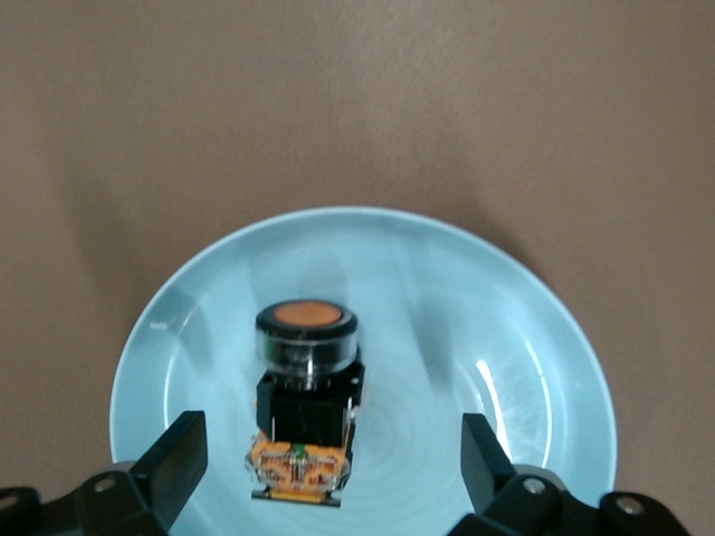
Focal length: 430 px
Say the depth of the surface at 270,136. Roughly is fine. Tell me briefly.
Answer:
The depth is 15 cm.
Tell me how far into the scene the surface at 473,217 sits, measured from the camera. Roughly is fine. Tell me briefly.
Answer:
Roughly 16 cm from the viewpoint.
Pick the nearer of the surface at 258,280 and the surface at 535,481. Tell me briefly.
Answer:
The surface at 535,481 is nearer the lens.
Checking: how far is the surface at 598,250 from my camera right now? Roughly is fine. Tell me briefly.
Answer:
Estimated at 15 cm.
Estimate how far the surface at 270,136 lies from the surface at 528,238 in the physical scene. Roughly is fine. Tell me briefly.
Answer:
Somewhere around 10 cm.
